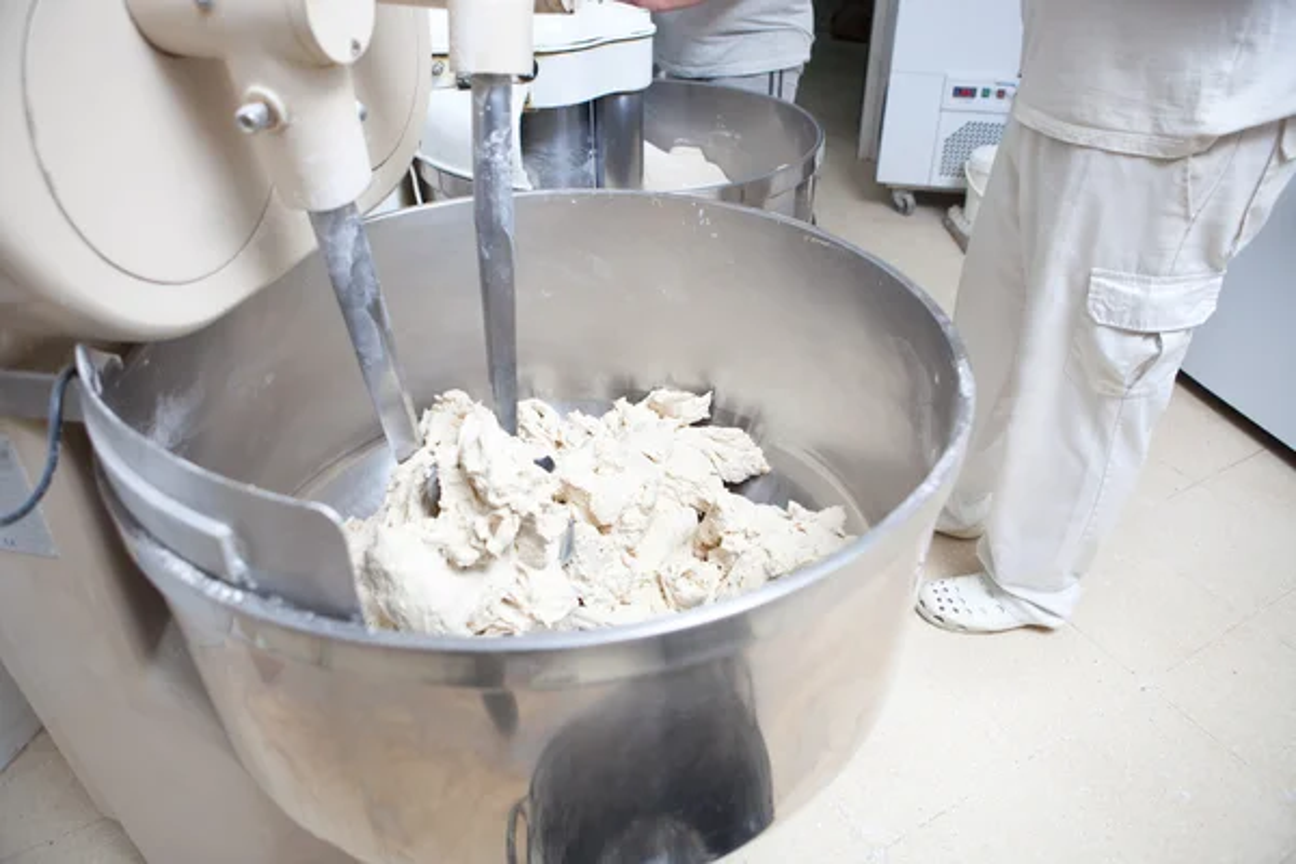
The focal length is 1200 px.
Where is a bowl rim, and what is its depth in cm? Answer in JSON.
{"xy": [618, 631], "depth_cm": 94.8}
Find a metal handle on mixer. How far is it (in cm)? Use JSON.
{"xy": [495, 243], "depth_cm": 130.6}
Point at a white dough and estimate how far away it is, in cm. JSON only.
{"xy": [597, 491], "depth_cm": 138.0}
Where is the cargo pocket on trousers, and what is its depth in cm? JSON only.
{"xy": [1139, 329], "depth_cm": 180.9}
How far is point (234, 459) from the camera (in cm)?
141.1
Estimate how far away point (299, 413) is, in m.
1.511
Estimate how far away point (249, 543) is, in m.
0.971
